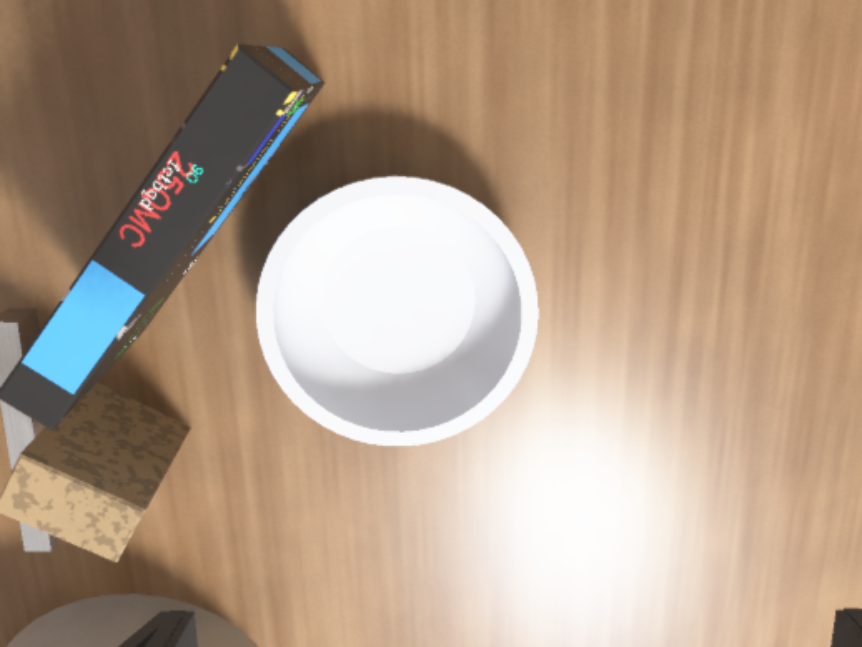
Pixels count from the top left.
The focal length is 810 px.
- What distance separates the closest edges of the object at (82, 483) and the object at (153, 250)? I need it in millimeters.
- 24 millimetres
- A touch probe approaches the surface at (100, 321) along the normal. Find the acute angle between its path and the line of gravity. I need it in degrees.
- 0 degrees
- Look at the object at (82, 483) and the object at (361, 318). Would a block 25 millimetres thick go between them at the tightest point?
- yes
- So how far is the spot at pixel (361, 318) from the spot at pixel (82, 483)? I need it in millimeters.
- 95 millimetres
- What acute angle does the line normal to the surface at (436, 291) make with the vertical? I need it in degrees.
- 0 degrees
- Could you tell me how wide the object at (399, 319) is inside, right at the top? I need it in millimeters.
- 75 millimetres
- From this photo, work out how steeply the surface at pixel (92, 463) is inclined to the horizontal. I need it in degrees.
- 90 degrees
